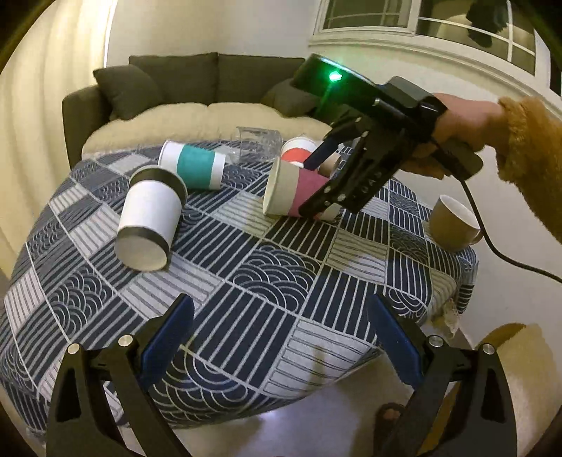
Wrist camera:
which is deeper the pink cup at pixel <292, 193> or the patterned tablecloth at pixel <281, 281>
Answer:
The pink cup
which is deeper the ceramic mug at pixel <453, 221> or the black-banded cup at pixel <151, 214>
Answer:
The ceramic mug
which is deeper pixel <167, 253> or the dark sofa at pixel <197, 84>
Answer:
The dark sofa at pixel <197, 84>
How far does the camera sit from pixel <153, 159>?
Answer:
36.6 cm
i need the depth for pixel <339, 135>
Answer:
22.7 cm
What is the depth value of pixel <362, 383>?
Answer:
49.1 cm
